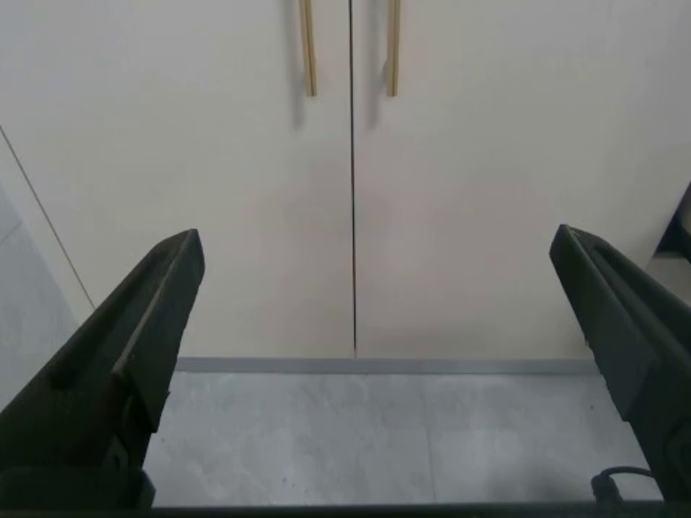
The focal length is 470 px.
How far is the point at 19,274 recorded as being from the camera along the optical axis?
611mm

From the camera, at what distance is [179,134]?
1.748ft

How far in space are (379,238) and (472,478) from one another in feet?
1.364

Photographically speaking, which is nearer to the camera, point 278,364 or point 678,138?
point 678,138

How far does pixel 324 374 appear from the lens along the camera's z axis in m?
0.876

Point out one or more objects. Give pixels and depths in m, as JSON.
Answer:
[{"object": "cabinet doors", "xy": [343, 173], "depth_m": 0.561}]

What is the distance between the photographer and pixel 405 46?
0.469m

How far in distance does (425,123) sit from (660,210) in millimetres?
325

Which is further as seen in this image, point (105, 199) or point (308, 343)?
point (308, 343)

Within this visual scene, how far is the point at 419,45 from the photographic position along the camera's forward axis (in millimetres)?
468

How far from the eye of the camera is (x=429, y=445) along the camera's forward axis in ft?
2.516

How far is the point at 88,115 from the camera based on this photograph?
1.709ft

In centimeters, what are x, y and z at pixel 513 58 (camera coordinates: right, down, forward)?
(16.9, -20.3, 47.4)

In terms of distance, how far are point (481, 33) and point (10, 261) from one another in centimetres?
62.5

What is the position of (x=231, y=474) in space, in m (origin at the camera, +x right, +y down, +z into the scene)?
(-0.184, 0.345, 0.738)

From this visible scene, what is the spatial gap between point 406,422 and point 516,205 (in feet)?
1.395

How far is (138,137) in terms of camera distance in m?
0.536

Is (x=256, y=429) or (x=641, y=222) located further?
(x=256, y=429)
